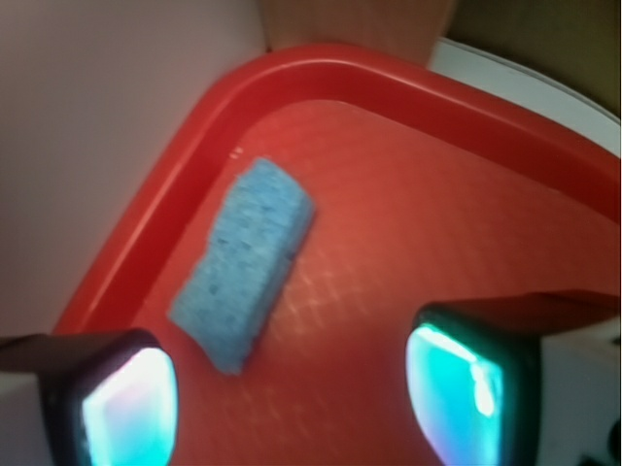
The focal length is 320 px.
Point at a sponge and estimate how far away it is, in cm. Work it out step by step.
Pixel: (225, 301)
Edge pixels: (202, 348), (287, 174)
Apparent span = √((287 − 202)² + (348 − 174)²) = 194 px
True span ≈ 6.3 cm
Distance = focal length × true span ÷ apparent span = 320 × 6.3 ÷ 194 = 10.4 cm
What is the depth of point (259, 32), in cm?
14.0
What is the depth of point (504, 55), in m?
0.142
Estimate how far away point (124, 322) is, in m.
0.120
